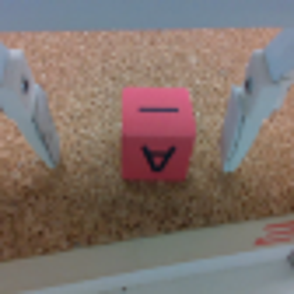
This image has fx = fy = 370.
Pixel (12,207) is 0 cm above the table.
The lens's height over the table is 16 cm.
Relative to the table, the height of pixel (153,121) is 4 cm.
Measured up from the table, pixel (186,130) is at 4 cm.
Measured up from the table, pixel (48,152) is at 2 cm.
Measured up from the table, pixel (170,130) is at 4 cm.
